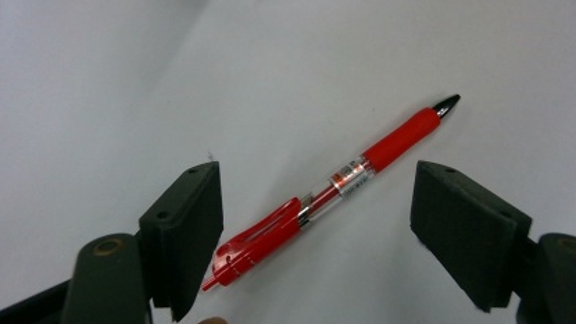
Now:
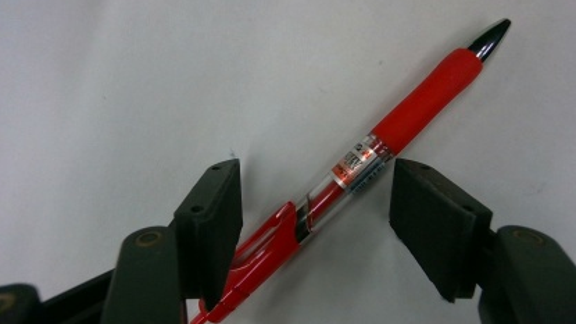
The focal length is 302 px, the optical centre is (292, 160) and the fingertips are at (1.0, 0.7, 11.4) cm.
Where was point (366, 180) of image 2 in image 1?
[354, 187]
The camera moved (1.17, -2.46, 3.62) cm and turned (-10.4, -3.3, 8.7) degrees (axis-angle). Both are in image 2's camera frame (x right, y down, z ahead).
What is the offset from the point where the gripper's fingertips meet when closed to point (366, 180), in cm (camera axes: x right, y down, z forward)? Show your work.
Match in image 1: (354, 187)
Lens distortion: small
Without the rotation = (354, 187) rotated by (10.4, 3.3, -8.7) degrees = (372, 121)
Shift in y = 121 − 180 = -59 px
Pixels from centre = 121 − 160 = -39 px
Depth = (focal length × move down − pixels from centre × move ahead) ÷ shift = (302 × (-2.46) − (-39) × 3.62) ÷ (-59) = (-742.92 − (-141.18)) ÷ (-59) = -601.74 ÷ (-59) = 10.2 cm
Right of the camera = (x − centre x) × depth ÷ focal length = (366 − 292) × 10.2 ÷ 302 = 2.5 cm
Down from the camera = (y − centre y) × depth ÷ focal length = (180 − 160) × 10.2 ÷ 302 = 0.7 cm
Offset = (right, down, depth) − fingertips = (2.5, 0.7, 10.2) − (1.0, 0.7, 11.4) = (1.5, 0.0, -1.2) cm
Would closing now pinch that exact spot? yes
